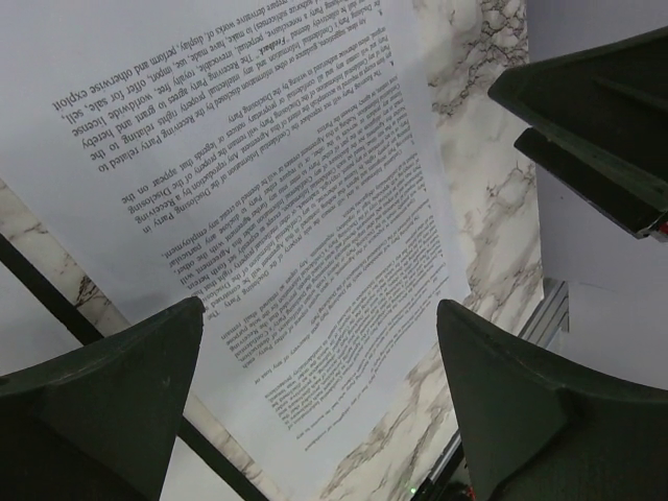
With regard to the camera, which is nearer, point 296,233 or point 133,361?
point 133,361

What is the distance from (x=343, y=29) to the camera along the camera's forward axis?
19.6 cm

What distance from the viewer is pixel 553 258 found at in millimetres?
494

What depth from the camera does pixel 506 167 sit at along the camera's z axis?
1.139 feet

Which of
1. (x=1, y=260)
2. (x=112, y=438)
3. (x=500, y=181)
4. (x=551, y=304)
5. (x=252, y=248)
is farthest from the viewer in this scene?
(x=551, y=304)

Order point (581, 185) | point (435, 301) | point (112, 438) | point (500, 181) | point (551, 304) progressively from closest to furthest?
point (112, 438) → point (581, 185) → point (435, 301) → point (500, 181) → point (551, 304)

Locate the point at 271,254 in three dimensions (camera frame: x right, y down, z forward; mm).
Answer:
(-31, -1, 195)

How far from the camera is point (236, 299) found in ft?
0.608

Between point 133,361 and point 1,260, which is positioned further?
point 1,260

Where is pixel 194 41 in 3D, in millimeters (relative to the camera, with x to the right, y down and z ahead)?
(-53, -79, 149)

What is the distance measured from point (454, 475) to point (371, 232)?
0.288 metres

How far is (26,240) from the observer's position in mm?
127

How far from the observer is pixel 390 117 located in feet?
0.762

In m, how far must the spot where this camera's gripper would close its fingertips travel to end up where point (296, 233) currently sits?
0.063

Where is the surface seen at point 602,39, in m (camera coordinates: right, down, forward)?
(0.207, -0.169, 0.316)

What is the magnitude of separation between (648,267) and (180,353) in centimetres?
47.8

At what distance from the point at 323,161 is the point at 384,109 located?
0.173 feet

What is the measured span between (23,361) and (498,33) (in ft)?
1.100

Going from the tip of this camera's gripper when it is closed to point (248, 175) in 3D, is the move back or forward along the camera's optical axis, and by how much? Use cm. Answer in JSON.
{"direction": "forward", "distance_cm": 2.8}

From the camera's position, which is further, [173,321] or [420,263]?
[420,263]

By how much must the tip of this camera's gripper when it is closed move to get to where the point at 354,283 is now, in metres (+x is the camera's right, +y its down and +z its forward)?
(0.017, -0.002, 0.092)

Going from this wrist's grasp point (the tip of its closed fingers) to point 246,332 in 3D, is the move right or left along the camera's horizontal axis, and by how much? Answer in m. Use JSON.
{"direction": "left", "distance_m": 0.036}

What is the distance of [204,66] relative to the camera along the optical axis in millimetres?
154

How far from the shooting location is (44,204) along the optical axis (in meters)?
0.128

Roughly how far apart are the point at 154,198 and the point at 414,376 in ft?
0.772

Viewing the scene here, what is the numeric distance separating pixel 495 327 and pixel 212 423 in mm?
141

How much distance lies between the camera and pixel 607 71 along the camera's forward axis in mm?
143
